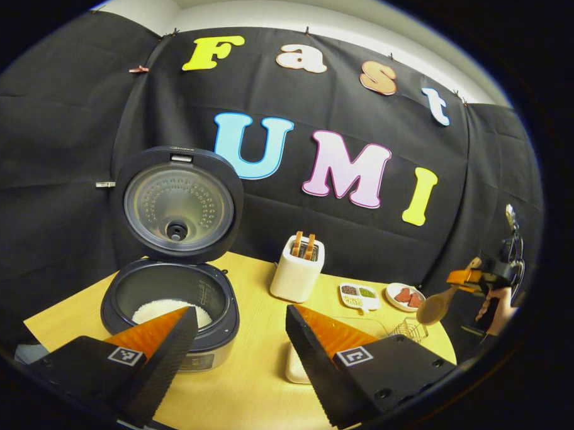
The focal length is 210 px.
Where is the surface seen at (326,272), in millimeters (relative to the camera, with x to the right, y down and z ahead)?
(188, 286, 856)

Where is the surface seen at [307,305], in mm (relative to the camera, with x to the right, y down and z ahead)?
(76, 313, 561)

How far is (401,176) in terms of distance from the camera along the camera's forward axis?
31.11 inches

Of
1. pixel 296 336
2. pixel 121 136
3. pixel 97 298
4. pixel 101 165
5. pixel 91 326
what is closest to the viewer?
pixel 296 336

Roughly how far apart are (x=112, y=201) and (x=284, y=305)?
0.917m

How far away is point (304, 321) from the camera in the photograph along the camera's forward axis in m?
0.120

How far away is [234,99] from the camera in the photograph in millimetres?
720

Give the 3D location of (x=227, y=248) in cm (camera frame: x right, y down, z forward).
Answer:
(-11.8, 7.6, 38.7)

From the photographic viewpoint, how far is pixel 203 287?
35.9 centimetres

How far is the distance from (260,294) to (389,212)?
0.660m

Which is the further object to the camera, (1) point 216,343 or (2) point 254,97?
(2) point 254,97

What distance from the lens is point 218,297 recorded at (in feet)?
1.093

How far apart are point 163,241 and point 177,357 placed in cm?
32.0

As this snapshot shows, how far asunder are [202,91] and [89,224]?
88.5 centimetres

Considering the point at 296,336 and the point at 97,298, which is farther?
the point at 97,298

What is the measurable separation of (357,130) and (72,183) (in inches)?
48.18

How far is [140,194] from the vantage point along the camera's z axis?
0.899 ft

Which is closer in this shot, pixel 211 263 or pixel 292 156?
pixel 211 263

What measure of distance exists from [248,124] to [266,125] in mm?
76

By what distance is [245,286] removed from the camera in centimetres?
58.2

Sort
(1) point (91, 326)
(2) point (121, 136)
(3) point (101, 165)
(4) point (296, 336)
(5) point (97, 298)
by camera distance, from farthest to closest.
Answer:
(2) point (121, 136), (3) point (101, 165), (5) point (97, 298), (1) point (91, 326), (4) point (296, 336)

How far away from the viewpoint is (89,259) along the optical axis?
56.6 cm

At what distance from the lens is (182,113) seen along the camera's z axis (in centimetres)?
71.8
